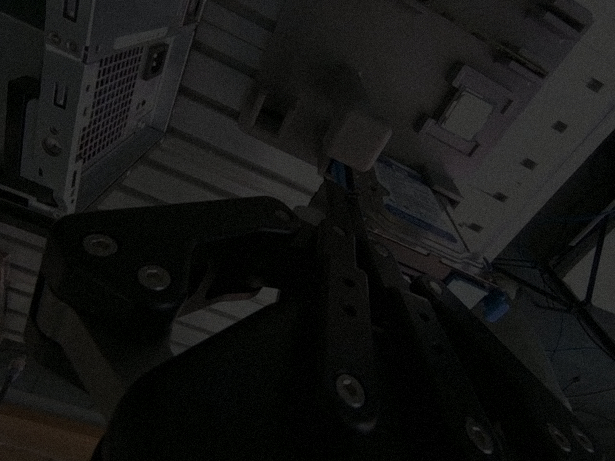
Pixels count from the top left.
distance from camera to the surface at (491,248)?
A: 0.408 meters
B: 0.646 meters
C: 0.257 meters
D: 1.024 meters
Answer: A: 0.408 meters
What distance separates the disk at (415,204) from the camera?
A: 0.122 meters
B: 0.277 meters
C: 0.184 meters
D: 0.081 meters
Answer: B: 0.277 meters
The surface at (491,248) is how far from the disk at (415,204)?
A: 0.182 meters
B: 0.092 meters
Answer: A: 0.182 meters
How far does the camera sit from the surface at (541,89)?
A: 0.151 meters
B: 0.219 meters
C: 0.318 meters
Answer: C: 0.318 meters
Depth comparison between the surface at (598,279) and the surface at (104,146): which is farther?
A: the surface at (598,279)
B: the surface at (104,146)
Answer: A: the surface at (598,279)
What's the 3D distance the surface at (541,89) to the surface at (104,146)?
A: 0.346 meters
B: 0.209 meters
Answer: A: 0.346 meters
